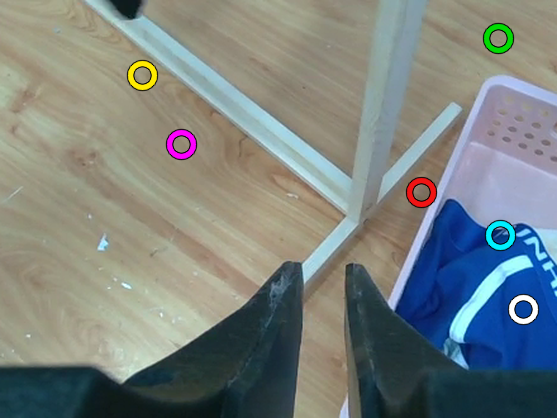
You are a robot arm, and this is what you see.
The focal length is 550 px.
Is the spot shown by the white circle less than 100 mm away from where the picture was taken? no
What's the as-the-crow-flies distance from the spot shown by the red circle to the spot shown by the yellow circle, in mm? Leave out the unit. 282
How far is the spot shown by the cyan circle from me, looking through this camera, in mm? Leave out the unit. 374
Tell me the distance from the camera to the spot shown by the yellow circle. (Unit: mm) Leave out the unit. 527
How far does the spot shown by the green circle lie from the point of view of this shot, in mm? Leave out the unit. 521
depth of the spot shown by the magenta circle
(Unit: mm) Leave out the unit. 495
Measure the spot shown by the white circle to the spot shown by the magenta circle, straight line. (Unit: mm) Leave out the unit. 315
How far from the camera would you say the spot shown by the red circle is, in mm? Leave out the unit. 461
